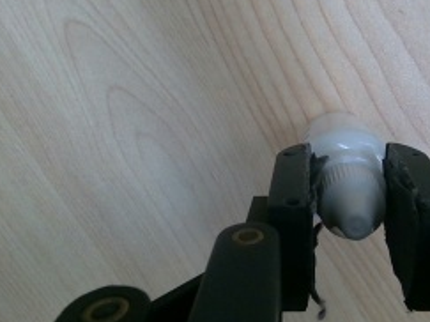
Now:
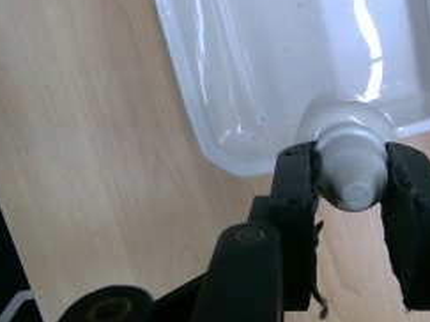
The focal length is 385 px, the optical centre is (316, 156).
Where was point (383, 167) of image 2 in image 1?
moved
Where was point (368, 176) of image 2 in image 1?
moved
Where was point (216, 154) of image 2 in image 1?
moved
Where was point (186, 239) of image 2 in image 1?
[110, 73]
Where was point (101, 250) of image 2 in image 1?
out of view
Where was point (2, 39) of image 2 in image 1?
out of view
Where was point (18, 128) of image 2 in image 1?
out of view
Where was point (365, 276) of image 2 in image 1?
out of view
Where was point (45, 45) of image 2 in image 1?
out of view
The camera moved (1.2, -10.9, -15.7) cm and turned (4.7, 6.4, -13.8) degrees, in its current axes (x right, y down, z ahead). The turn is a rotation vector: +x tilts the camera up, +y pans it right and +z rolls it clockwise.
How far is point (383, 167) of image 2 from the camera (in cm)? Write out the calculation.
Same point in image 1: it moved, so can't triangulate
Depth: about 10.1 cm
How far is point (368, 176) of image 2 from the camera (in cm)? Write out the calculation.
Same point in image 1: it moved, so can't triangulate
Depth: about 9.7 cm
